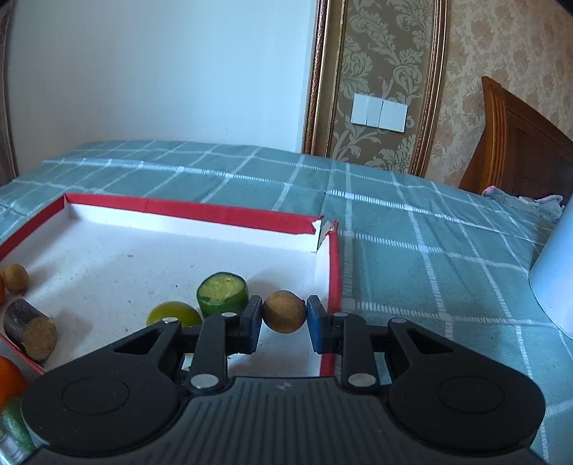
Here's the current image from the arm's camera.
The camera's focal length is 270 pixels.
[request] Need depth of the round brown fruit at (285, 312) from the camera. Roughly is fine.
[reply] ~13 centimetres
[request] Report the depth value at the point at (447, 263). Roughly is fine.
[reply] ~25 centimetres
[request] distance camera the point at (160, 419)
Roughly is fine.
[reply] ~4 centimetres
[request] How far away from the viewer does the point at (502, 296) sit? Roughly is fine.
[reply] ~21 centimetres
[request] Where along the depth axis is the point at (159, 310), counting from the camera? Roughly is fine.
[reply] ~14 centimetres
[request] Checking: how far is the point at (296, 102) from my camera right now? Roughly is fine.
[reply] ~73 centimetres
